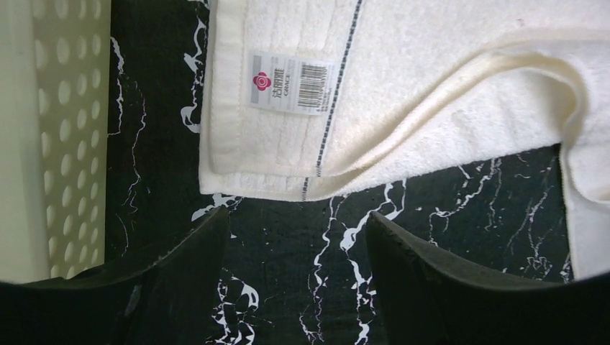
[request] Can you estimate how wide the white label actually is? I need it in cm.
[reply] 3.1 cm
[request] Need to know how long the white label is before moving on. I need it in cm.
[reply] 5.1 cm
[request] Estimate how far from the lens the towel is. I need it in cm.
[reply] 18.8 cm
